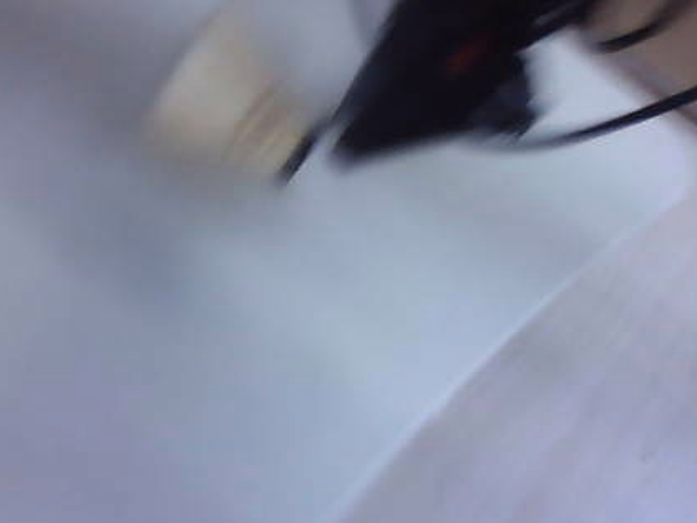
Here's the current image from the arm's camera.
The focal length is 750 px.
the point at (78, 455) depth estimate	26 centimetres
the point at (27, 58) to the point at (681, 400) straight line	38 centimetres
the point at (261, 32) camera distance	41 centimetres
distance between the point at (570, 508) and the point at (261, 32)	29 centimetres
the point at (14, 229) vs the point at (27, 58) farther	The point at (27, 58)
